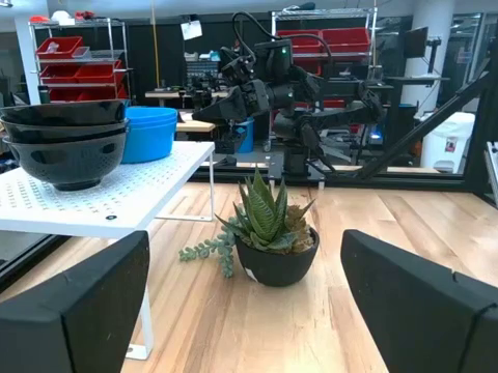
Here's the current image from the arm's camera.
Query: Along the viewing direction, how far away is the small potted green plant? (in centimetres) No need to be exact. Use a full sentence.
Result: From where the picture was taken, the small potted green plant is about 37 cm away.
Query: What's the horizontal offset of the small potted green plant from the tool tip in this view? (in centimetres) No need to be exact. Use a full sentence.
Result: Laterally, the small potted green plant lies away from the gripper tips by 5 cm right.
Query: You're trying to reach the bowl at pixel <68, 165>. Move left or right? Use a full sentence.
Result: The lateral correction needed for the bowl at pixel <68, 165> is to the left.
Query: How far does the arm still need to advance before the fingertips are even with the bowl at pixel <68, 165>? (in centimetres) No need to be exact. Use a full sentence.
Result: The approach-axis offset between the TCP and the bowl at pixel <68, 165> is 20 cm.
